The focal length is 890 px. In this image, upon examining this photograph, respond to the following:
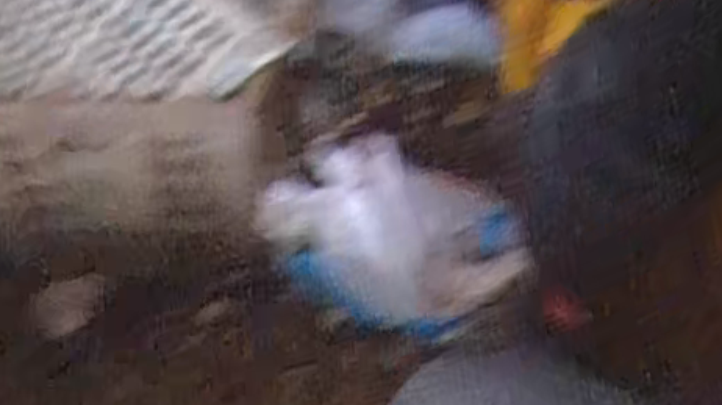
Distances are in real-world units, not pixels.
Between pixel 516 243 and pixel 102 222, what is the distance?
448 mm

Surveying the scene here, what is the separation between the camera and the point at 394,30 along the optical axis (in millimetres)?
1136

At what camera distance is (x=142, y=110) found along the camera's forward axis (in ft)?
2.84

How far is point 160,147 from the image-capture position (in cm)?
91.3

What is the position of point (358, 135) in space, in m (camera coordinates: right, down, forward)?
(-0.002, -0.069, 0.914)

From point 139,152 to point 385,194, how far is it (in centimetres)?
26.1

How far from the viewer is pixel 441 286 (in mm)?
874

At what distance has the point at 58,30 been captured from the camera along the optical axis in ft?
2.63

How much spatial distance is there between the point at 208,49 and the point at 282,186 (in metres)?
0.17

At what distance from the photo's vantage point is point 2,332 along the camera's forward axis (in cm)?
104.2

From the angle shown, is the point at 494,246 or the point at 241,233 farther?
the point at 241,233

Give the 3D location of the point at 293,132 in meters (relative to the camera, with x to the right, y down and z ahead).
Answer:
(-0.078, -0.080, 1.018)

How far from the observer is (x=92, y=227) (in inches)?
38.45

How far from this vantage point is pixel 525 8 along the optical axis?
96.6cm

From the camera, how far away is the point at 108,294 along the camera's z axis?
1025mm

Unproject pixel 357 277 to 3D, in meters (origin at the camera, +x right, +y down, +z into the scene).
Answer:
(-0.004, 0.081, 0.961)

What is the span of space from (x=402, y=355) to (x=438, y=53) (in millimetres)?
383

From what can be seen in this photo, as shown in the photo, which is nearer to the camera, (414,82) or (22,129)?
(22,129)

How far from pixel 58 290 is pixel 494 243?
49.6cm

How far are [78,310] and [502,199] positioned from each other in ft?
1.66

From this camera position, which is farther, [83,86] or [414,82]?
[414,82]
